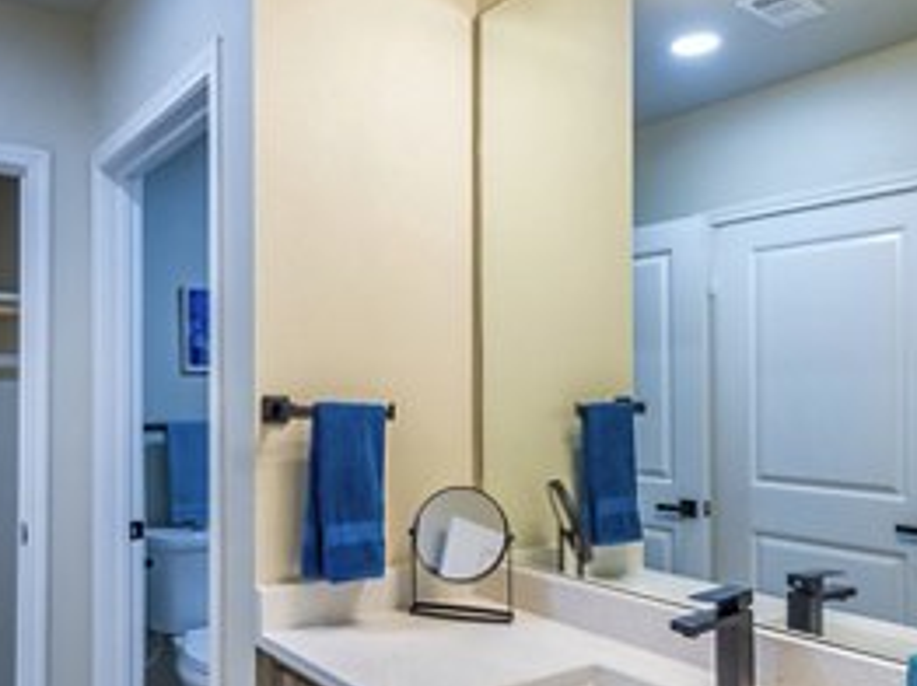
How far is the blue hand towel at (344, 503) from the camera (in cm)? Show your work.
Endpoints: (348, 402), (342, 583)
Physical size ~ 34.9 cm
Size in pixels = sqrt((348 - 342)**2 + (583 - 402)**2) = 181 px
Focal length ~ 870 px
Distance from the camera = focal length * physical size / size in pixels = 870 * 34.9 / 181 = 167.8 cm
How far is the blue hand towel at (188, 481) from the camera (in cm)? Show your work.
Endpoints: (187, 420), (187, 527)
Physical size ~ 39.4 cm
Size in pixels = 527 - 420 = 107 px
Distance from the camera = focal length * physical size / size in pixels = 870 * 39.4 / 107 = 320.4 cm
